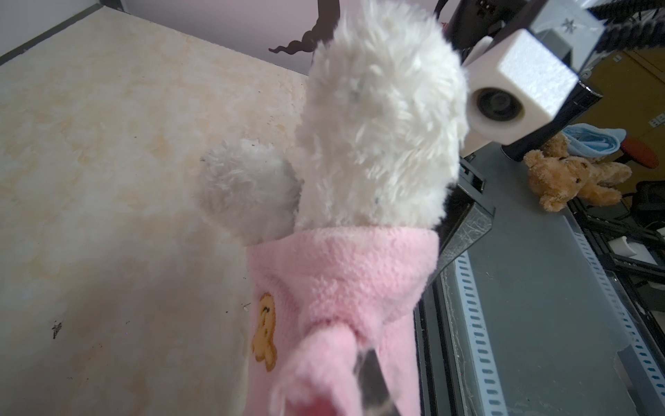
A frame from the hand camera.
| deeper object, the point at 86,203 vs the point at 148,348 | the point at 86,203 |
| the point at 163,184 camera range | 14 inches |
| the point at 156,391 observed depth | 9 inches |
